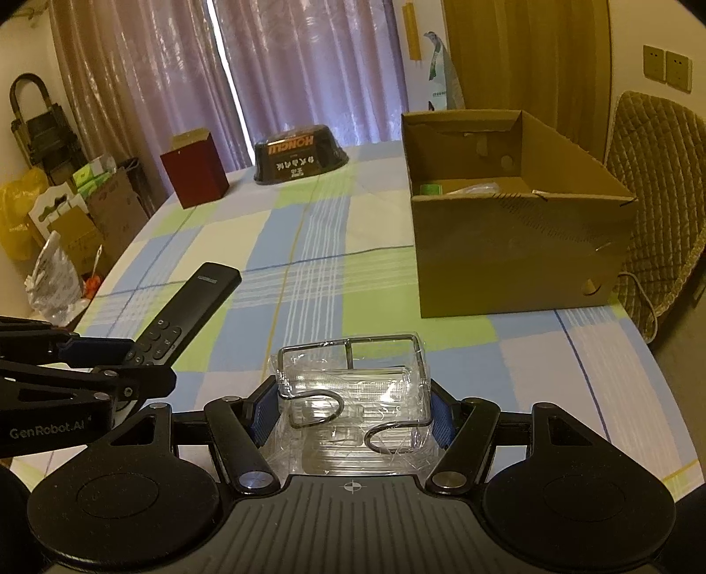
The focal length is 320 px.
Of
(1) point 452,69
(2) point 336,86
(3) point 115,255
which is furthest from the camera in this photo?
(2) point 336,86

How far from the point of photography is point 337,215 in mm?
502

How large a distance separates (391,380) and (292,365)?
4.2 cm

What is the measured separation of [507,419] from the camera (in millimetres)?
80

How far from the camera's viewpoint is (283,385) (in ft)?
0.418

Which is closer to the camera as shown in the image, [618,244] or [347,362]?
[347,362]

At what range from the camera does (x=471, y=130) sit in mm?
457

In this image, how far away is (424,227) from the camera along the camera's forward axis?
0.249 metres

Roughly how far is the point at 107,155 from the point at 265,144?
1165 millimetres

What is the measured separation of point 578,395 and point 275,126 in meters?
1.651

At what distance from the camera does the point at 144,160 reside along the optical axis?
4.771 feet

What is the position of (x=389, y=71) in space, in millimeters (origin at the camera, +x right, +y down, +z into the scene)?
(168, -1063, 1215)

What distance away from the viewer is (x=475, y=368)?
0.877ft

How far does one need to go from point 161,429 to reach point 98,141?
2210mm

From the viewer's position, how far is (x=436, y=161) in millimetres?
512

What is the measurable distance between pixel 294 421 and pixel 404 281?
0.872 feet

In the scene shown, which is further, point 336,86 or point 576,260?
point 336,86

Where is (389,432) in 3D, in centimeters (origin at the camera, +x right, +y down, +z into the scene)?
(1.3, 4.5, 11.1)

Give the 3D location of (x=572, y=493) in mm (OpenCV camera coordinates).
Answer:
(42, 36, 45)

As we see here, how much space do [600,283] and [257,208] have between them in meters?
0.552

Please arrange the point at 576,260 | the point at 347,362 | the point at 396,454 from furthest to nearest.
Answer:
the point at 576,260, the point at 347,362, the point at 396,454

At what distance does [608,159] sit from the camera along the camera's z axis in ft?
2.002

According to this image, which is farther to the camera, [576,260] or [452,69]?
[452,69]
